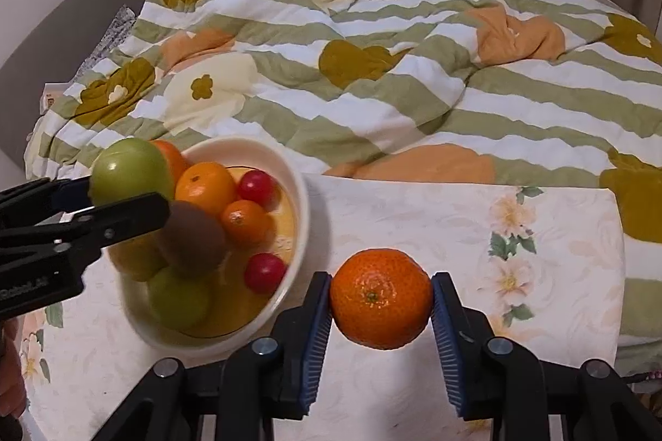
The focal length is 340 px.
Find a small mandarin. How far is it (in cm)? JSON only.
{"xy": [381, 298], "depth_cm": 10.1}
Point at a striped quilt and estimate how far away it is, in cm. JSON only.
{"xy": [433, 72], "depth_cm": 54.7}
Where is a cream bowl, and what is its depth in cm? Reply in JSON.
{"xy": [300, 208], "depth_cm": 24.2}
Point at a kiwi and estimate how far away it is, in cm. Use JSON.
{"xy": [191, 237], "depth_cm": 19.9}
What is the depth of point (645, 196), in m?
0.333
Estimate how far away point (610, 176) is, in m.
0.377
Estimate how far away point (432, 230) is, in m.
0.255
